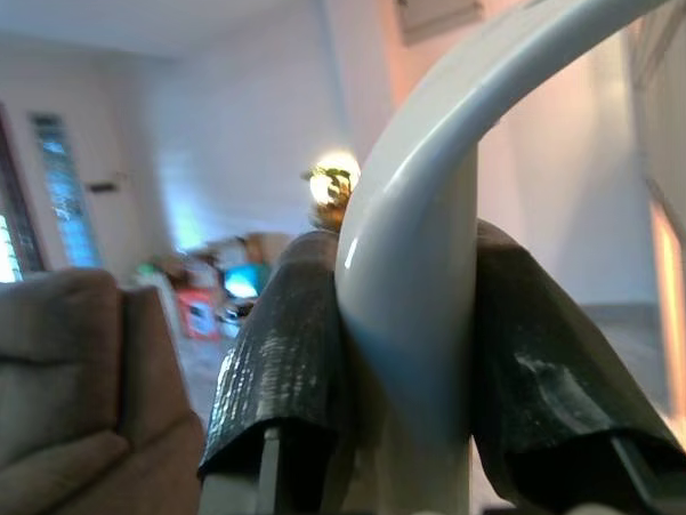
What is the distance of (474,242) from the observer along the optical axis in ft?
0.21

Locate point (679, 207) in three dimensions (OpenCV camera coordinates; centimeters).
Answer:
(68.4, -10.2, 95.1)

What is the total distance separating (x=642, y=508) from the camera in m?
0.09

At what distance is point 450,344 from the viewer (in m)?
0.07

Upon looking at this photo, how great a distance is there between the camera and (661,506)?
0.10 metres

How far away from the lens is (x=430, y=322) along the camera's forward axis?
6.3 centimetres

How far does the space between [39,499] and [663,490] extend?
3.805 ft

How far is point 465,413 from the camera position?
71 millimetres

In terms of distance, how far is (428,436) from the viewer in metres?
0.07

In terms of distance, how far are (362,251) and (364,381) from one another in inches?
0.78

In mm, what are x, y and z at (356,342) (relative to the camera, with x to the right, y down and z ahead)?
(2, 12, 65)

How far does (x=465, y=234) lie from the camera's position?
0.06 meters

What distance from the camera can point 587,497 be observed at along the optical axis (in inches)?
2.95

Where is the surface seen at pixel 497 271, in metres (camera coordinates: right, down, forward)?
(0.022, 0.002, 0.067)
